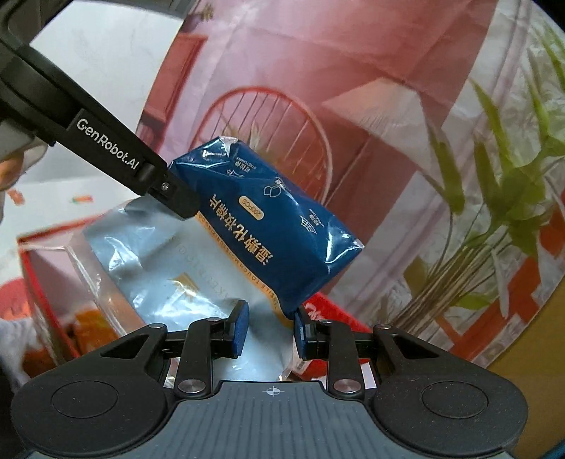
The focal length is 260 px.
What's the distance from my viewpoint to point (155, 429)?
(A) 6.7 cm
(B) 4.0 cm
B
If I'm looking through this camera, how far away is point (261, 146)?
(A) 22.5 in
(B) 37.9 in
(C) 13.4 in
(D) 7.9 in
A
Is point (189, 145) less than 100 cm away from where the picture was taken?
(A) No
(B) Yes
B
